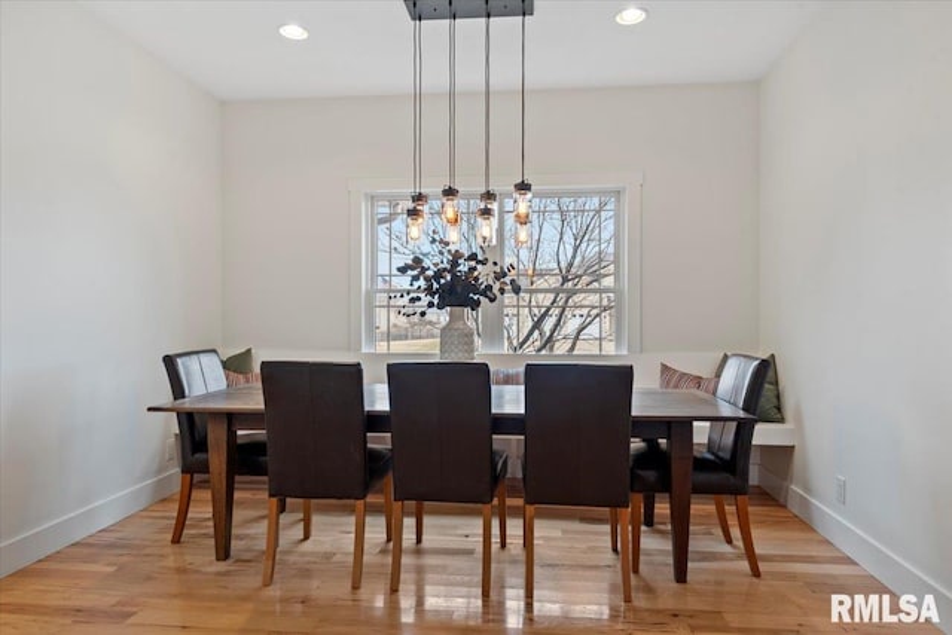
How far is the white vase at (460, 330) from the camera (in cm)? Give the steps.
Opposite edges: (457, 307), (457, 360)
Real size ≈ 27.2 cm
Size in the image = 360 − 307 = 53 px
Focal length ≈ 550 px
Depth = focal length × real size / size in the image = 550 × 27.2 / 53 = 282.3 cm
